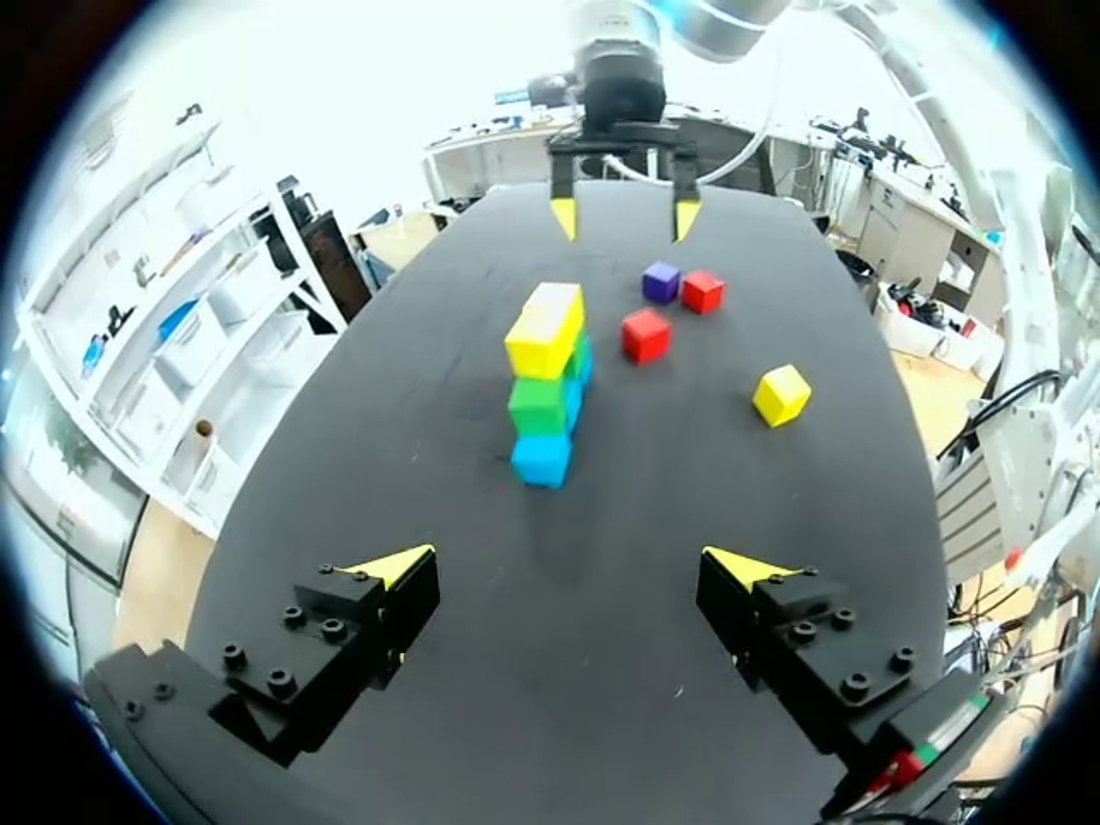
Could you tell me whether the green cube seen at column 537, row 403 would fit into a gap 2.2 inches wide?
Answer: Yep.
width of the red cube seen at column 647, row 334?
Answer: 1.8 inches.
Roughly how far is the red cube seen at column 647, row 334 from the purple cube seen at column 662, row 275 in the actual scene?
Answer: 3.8 inches.
If you stretched a string from the blue cube seen at column 540, row 456 straight to the green cube seen at column 537, row 403, how long would it be?
Answer: 1.4 inches.
Depth reading at the green cube seen at column 537, row 403?
Answer: 8.6 inches.
